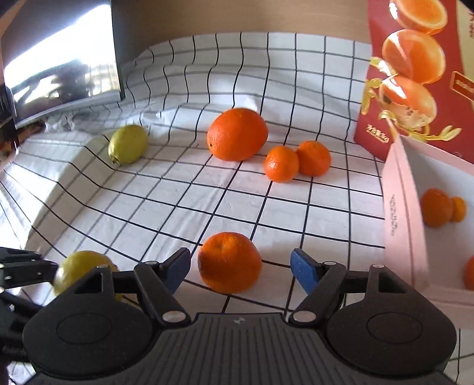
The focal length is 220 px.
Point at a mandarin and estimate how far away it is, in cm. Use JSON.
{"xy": [230, 262], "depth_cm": 14.9}
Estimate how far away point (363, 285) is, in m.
0.076
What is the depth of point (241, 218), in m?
0.228
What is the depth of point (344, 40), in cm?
24.9
